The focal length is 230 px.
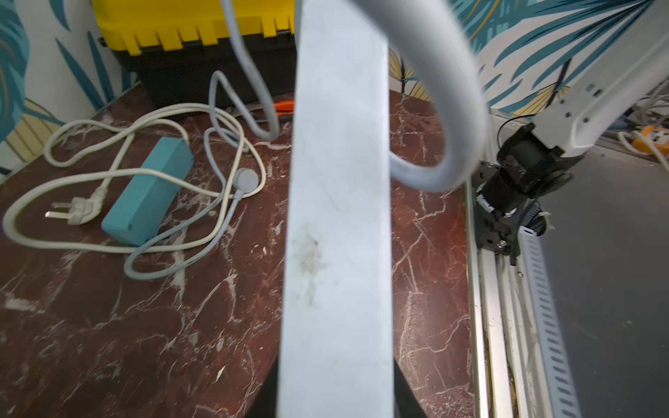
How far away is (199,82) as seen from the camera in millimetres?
421

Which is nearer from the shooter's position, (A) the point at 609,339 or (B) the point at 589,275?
(A) the point at 609,339

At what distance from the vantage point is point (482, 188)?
43.5 centimetres

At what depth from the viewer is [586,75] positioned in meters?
0.27

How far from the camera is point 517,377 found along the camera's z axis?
30.1 cm

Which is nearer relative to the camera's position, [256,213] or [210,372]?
[210,372]

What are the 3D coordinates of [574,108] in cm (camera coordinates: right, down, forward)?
(28.9, -11.3, 28.1)

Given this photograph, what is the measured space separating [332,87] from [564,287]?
510 millimetres

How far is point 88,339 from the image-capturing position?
0.26 m

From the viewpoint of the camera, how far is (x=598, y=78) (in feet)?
0.85

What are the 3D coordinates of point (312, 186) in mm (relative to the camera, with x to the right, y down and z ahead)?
(-6, -5, 62)

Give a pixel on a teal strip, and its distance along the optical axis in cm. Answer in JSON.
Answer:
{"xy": [148, 191], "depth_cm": 31.3}

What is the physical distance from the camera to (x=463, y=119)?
46mm

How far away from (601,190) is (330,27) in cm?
73.8

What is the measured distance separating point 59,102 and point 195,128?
0.22 meters

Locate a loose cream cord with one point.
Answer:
(108, 173)

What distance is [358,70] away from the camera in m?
0.07

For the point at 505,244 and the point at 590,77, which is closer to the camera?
the point at 590,77

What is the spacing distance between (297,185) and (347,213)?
0.049 feet
